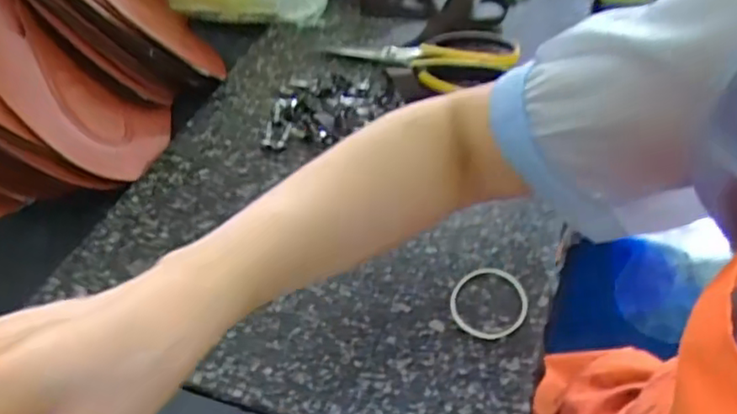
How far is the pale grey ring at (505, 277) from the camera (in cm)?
44.7
